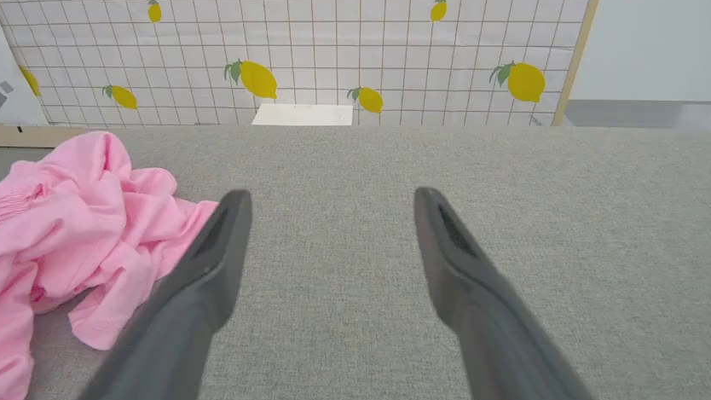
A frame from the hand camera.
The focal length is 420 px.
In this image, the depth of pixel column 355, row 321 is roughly 25.1 cm.
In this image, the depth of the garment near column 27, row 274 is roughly 21.2 cm.
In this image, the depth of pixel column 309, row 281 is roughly 27.2 cm.
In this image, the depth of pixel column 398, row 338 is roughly 24.3 cm.
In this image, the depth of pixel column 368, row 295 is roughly 26.5 cm.
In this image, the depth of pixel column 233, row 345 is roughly 23.6 cm.
